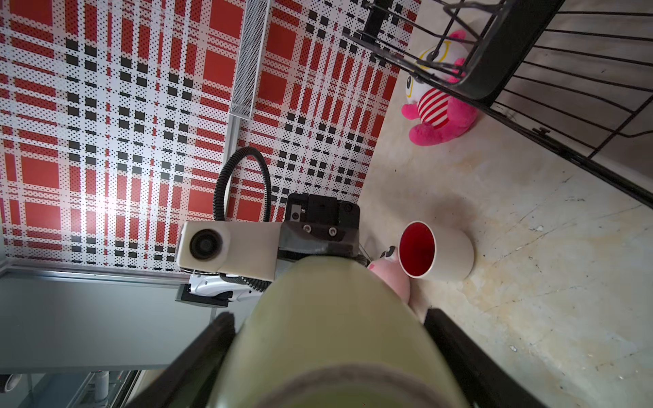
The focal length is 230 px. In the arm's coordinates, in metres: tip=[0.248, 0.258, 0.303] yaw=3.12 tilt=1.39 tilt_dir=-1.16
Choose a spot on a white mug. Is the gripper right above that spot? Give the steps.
White mug: pixel (436, 250)
Spot straight below the gripper: (330, 330)
Offset right in the image ≈ -0.112 m (measured in the arm's xy plane; from this camera angle, the point appears right of the landing spot)
Offset up in the image ≈ 0.124 m
Image right, in the arm's axes = (cos(yaw), sin(yaw)) = (cos(3.12), sin(3.12)) = (-1.000, 0.022)
Image up, in the arm's axes = (-sin(yaw), cos(yaw)) = (-0.022, -1.000)
Move = offset right * image right + offset up * image up = -0.112 * (-1.000, 0.022) + 0.124 * (-0.022, -1.000) = (0.109, -0.126) m
Target = tip + move = (0.248, 0.258) + (0.109, -0.126) = (0.357, 0.132) m
Length of the move = sqrt(0.109^2 + (-0.126)^2) = 0.167 m
Lined up (within 0.02 m)? 0.167 >= 0.02, so no
